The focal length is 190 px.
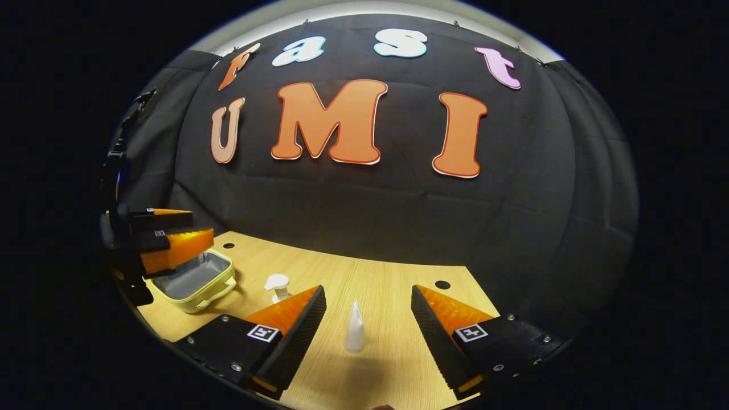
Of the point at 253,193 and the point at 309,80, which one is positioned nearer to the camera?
the point at 309,80

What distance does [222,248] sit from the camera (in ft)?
1.87

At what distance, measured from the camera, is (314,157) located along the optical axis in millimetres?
521

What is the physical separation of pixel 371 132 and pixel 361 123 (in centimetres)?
4.2

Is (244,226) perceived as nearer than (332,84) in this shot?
No

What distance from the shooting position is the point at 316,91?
0.44 meters

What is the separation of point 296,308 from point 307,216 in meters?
0.53

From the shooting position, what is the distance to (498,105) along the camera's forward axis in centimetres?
38.5

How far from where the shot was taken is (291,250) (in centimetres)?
65.5

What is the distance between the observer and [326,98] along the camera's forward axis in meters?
0.45

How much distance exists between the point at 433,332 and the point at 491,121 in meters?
0.63

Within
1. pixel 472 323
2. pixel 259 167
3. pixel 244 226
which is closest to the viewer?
pixel 472 323

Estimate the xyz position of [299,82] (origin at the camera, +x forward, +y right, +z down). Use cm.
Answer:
(43.3, -22.2, -48.2)

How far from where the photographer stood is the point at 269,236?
672 millimetres

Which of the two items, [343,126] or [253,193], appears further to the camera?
[253,193]

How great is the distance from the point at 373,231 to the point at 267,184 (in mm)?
416

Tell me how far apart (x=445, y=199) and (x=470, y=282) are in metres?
0.33

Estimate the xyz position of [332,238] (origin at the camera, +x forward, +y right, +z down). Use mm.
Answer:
(629, -119, 110)

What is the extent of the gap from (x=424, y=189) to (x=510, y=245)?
44.5 centimetres

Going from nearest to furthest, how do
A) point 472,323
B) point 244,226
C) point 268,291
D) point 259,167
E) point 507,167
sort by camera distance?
point 472,323 < point 268,291 < point 507,167 < point 259,167 < point 244,226

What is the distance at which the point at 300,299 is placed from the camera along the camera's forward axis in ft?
0.38

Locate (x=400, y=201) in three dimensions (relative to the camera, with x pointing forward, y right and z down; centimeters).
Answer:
(54.3, 10.3, -3.2)

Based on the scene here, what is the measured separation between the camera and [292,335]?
69mm
